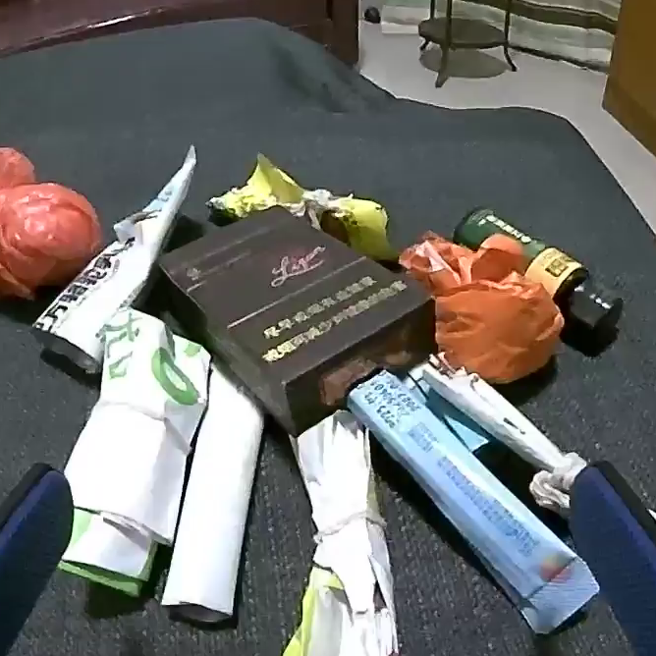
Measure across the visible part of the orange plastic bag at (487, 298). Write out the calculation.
Actual size: about 3.1 cm
Edges: (435, 325), (526, 279)
Apparent size = sqrt((526 - 435)^2 + (325 - 279)^2) = 102 px
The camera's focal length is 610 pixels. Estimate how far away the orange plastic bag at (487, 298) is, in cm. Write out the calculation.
Distance from the camera = focal length * actual size / apparent size = 610 * 3.1 / 102 = 18.5 cm
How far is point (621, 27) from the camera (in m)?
1.426
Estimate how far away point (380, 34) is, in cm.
208.3
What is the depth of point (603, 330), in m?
0.192
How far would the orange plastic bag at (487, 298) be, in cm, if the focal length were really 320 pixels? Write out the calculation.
Distance from the camera = focal length * actual size / apparent size = 320 * 3.1 / 102 = 9.7 cm
